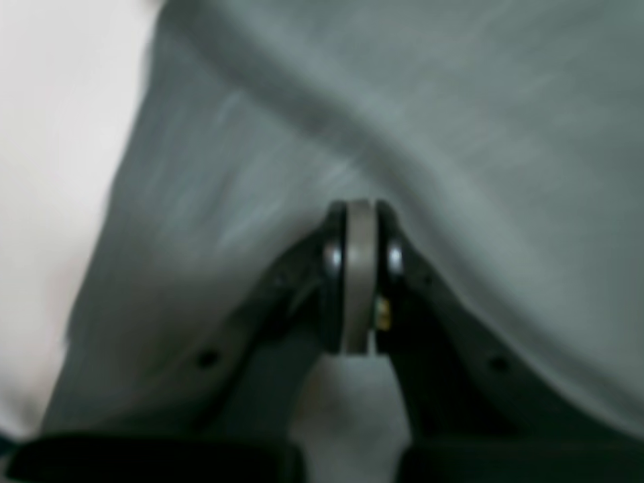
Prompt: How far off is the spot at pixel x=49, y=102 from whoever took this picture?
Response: Approx. 154 mm

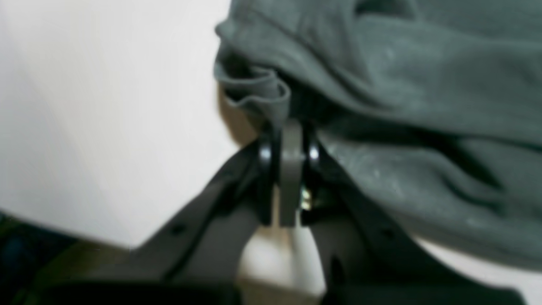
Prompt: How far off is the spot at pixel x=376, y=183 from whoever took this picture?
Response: Approx. 125 mm

